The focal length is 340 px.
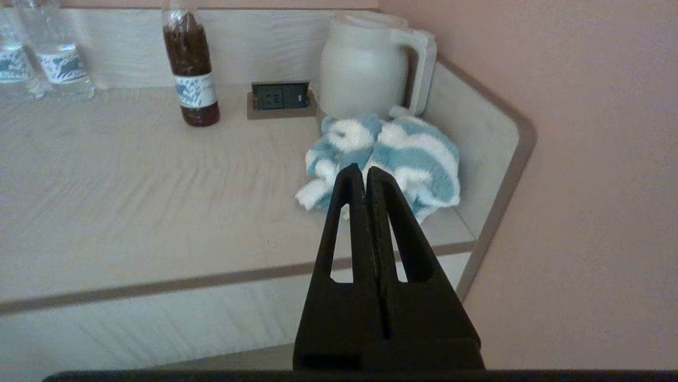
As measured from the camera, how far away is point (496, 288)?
16.59 inches

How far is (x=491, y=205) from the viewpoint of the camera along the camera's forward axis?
0.378 meters

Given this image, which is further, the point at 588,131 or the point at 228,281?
the point at 228,281

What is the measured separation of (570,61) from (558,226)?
0.148 meters

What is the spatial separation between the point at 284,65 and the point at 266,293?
52.3 centimetres

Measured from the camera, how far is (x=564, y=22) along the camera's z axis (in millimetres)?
288

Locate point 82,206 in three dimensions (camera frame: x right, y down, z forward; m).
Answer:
(-0.330, 0.016, 0.432)

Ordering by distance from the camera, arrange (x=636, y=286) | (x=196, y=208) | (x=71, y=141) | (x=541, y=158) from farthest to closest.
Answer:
(x=71, y=141) → (x=196, y=208) → (x=541, y=158) → (x=636, y=286)

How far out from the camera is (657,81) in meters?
0.229

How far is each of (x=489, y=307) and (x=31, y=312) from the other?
51.0 centimetres

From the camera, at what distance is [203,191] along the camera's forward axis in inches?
18.42

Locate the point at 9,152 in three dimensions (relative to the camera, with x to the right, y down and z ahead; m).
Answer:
(-0.498, -0.062, 0.508)

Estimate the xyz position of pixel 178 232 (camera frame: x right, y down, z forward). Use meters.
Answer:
(-0.195, 0.046, 0.409)

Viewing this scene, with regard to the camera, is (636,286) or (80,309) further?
(80,309)

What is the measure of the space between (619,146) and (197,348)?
19.26 inches

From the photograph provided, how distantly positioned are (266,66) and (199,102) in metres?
0.218

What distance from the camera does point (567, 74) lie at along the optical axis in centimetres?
29.3

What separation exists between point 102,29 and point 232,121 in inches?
12.15

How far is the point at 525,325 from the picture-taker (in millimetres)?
381

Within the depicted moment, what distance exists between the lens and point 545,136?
323 millimetres

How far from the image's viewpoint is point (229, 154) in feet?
1.766

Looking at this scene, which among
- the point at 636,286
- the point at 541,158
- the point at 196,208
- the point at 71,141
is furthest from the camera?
the point at 71,141

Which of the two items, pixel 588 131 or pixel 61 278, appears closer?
pixel 588 131
